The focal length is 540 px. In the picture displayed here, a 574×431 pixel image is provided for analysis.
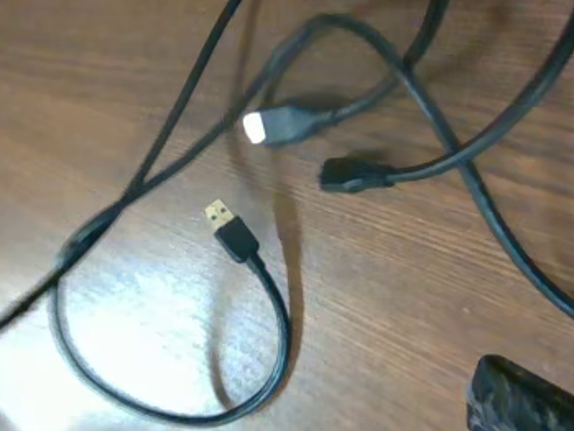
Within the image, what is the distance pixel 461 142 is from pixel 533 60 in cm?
3.9

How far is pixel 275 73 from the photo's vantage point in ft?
0.90

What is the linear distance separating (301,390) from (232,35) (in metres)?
0.19

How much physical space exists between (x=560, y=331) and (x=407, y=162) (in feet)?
0.28

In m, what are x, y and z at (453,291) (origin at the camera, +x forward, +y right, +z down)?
(0.228, 0.066, 0.030)

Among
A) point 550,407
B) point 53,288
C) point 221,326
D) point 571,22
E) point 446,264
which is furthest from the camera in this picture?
point 53,288

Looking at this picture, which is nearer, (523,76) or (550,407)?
(550,407)

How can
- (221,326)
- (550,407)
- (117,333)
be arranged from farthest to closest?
(117,333) → (221,326) → (550,407)

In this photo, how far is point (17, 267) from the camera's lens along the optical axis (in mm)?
414

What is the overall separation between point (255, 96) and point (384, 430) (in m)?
0.17

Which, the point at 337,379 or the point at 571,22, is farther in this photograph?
the point at 337,379

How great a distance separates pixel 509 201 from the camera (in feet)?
0.71

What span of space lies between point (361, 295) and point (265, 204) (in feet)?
0.22

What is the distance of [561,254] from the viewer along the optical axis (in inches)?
8.13

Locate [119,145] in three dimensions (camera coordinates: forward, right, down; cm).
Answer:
(34.1, -11.1, -4.6)

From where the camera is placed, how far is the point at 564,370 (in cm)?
20.7

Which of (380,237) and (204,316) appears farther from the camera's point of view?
(204,316)

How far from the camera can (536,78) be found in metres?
0.21

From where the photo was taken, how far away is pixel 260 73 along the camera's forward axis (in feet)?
0.91

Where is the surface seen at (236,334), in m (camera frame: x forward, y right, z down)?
(0.289, -0.028, 0.064)

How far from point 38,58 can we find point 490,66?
0.34 meters

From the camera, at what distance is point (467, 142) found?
22.3 cm

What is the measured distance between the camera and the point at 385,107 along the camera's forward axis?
9.51 inches
